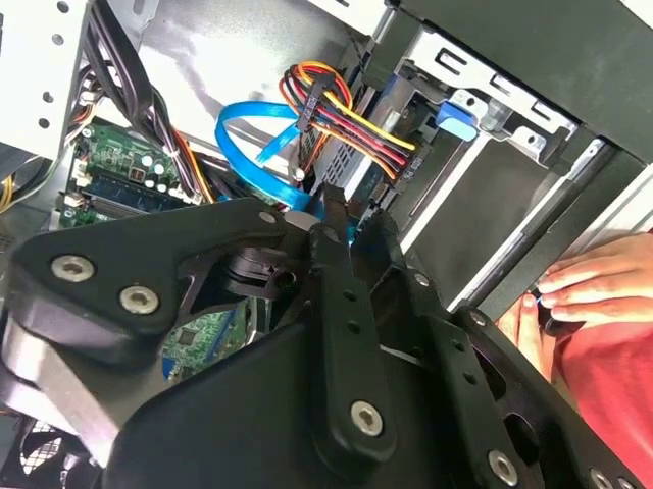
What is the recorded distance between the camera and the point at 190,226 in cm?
9.2

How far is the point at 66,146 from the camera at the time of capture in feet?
0.958

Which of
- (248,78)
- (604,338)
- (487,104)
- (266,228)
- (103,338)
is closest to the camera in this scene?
(103,338)

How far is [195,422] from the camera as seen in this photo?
2.28 inches

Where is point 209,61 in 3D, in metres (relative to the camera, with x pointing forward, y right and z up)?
(0.287, -0.082, 0.129)

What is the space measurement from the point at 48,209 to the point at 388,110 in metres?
0.291

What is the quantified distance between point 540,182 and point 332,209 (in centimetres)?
12.4

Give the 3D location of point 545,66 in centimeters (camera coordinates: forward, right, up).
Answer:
(14.4, 8.0, 6.3)

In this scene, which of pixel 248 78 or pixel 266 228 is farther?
pixel 248 78

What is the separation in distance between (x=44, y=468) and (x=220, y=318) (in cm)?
17.7

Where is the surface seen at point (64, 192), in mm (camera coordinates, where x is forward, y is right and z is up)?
(317, -205, 40)

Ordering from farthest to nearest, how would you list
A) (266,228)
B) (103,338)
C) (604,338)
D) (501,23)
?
(604,338) > (501,23) > (266,228) > (103,338)

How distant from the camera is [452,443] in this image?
0.070 meters

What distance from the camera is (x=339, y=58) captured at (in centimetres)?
29.5

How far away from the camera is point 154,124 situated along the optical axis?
0.749ft

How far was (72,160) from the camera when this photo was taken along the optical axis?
0.295 meters

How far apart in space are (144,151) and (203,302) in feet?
0.792

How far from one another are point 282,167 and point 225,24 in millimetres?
110

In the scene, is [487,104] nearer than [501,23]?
No

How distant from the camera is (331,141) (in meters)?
0.242

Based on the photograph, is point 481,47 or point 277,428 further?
point 481,47

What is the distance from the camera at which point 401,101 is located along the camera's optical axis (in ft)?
0.577

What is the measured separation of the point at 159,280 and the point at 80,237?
0.66 inches
